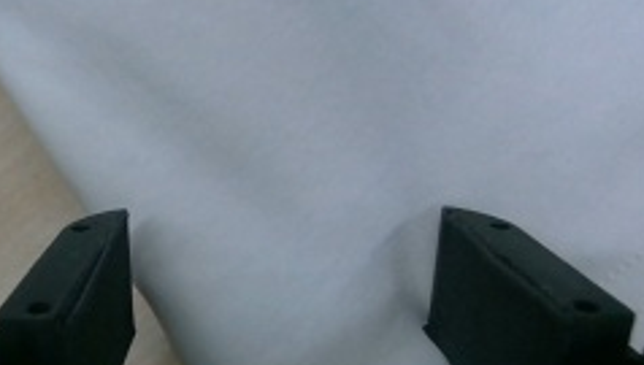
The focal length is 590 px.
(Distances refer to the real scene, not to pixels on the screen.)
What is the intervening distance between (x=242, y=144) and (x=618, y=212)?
60mm

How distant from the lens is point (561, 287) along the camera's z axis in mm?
72

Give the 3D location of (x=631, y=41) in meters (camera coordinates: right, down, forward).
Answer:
(0.051, -0.023, 0.108)

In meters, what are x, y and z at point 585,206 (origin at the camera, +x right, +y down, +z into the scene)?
(0.040, 0.004, 0.098)

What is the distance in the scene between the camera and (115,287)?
8.2cm

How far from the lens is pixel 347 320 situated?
0.298 feet

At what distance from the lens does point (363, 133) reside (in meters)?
0.100

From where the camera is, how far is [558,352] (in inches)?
2.66

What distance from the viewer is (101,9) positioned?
0.103m

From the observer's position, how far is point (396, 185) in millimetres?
98

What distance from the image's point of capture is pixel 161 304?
9.1 centimetres

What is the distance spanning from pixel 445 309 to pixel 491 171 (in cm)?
2.4

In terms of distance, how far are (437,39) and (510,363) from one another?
0.179 ft

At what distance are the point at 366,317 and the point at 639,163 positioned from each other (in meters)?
0.050

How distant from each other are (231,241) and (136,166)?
0.021 m

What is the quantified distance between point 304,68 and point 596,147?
1.91 inches

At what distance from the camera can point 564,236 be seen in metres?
0.097

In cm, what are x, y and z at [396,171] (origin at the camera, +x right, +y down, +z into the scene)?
(1.2, -0.2, 9.8)
